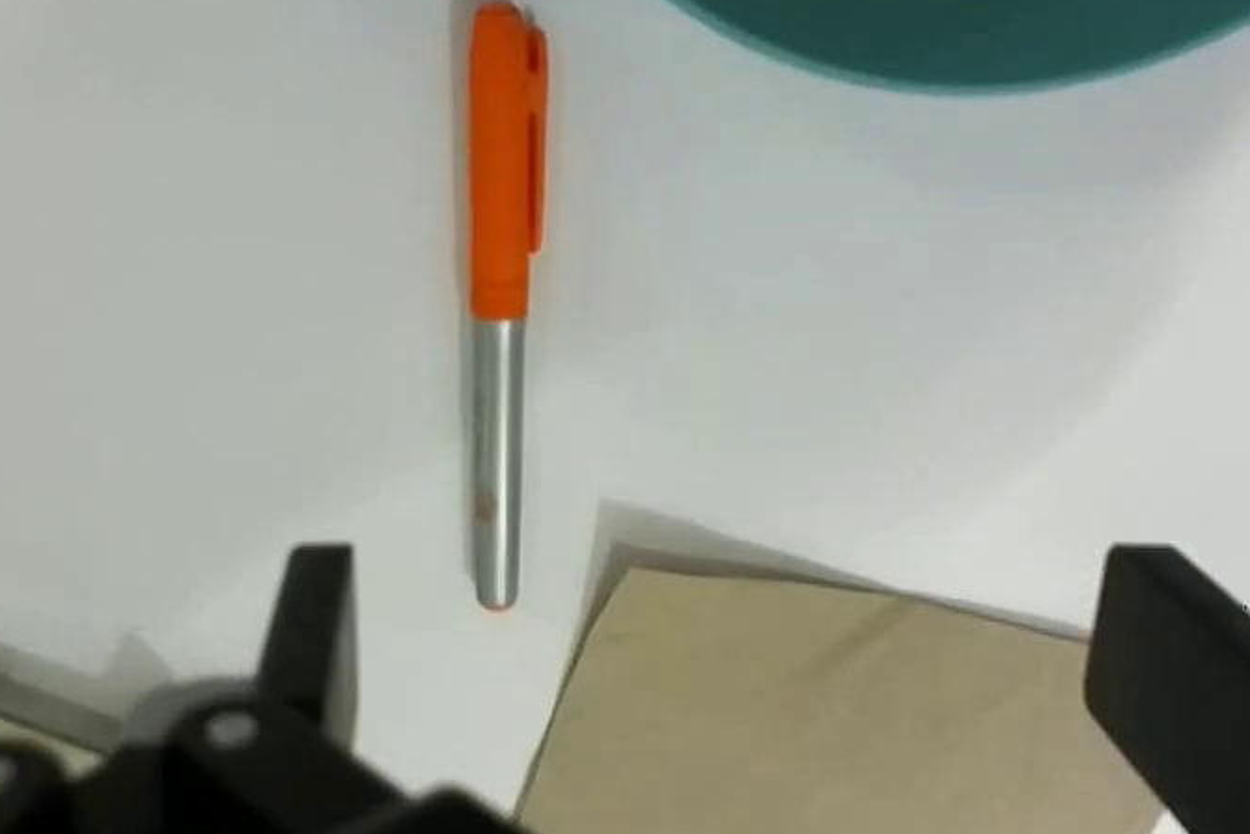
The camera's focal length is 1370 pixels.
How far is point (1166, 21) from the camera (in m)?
0.22
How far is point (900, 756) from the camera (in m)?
0.36
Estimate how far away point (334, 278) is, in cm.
30.1
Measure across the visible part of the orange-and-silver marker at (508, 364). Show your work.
Physical size ≈ 13.9 cm
Endpoints: (508, 4), (508, 607)
Apparent size = 607 − 4 = 603 px
